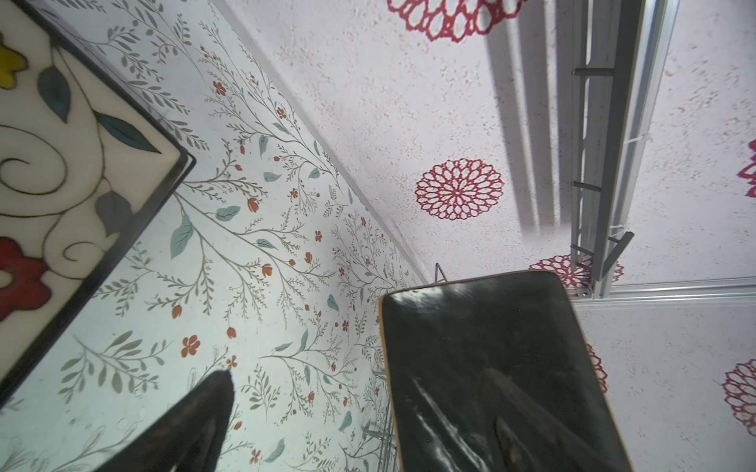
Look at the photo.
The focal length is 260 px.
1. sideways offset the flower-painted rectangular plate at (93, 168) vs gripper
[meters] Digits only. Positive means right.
-0.170
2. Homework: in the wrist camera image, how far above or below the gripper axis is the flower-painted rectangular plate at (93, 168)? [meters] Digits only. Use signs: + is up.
0.046
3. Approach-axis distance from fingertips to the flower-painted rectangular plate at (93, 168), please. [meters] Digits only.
0.115
